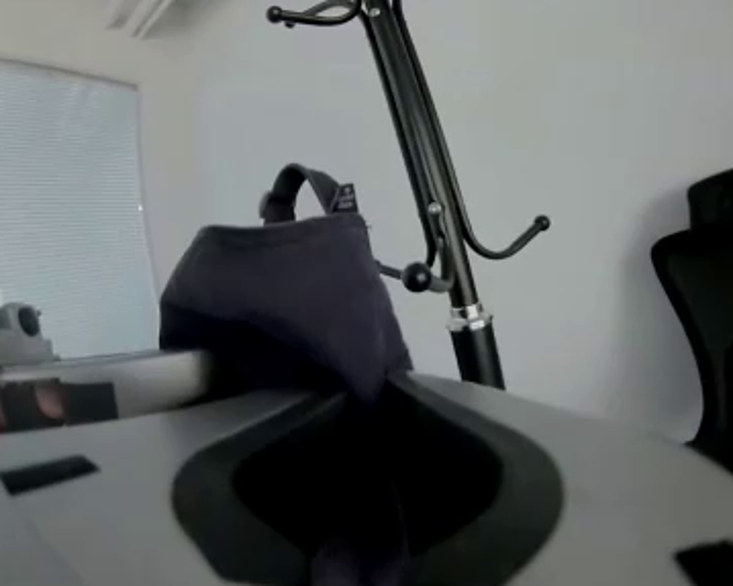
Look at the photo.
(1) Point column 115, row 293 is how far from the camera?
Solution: 132.7 centimeters.
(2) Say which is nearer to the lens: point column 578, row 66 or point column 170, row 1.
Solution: Point column 578, row 66.
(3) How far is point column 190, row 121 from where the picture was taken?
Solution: 151.1 centimeters.
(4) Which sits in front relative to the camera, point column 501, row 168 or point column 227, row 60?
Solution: Point column 501, row 168.
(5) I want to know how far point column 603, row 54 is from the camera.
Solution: 55.2 centimeters.
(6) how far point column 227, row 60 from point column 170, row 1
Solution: 57.1 centimeters.
